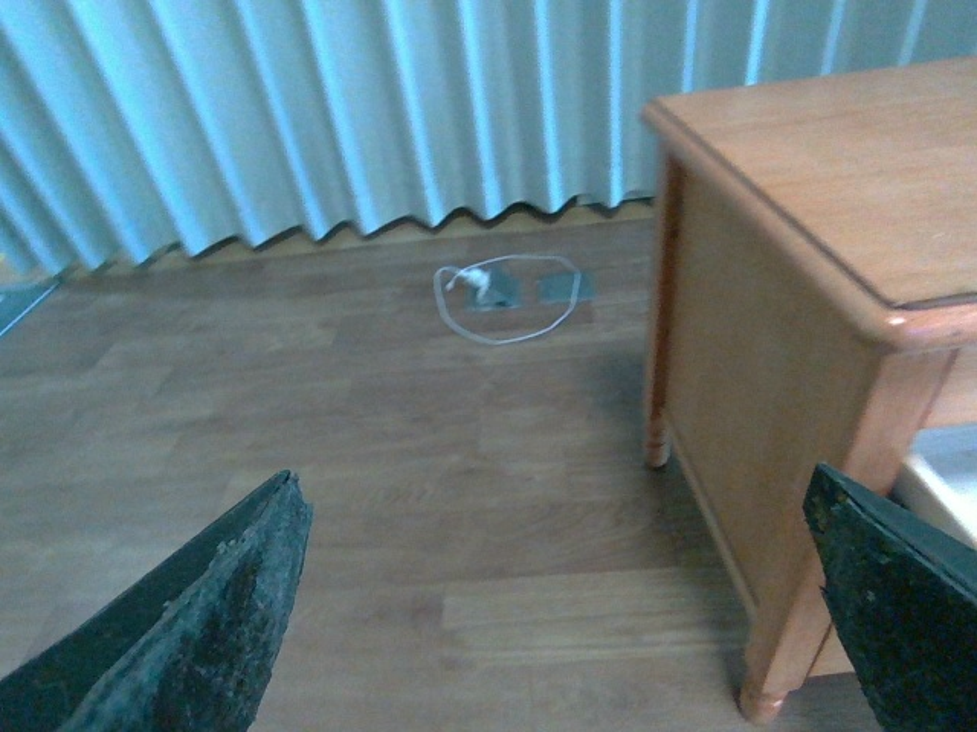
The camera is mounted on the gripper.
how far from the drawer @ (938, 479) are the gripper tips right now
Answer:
14.8 in
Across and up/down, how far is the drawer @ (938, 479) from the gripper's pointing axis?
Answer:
10.4 in to the right / 6.8 in down
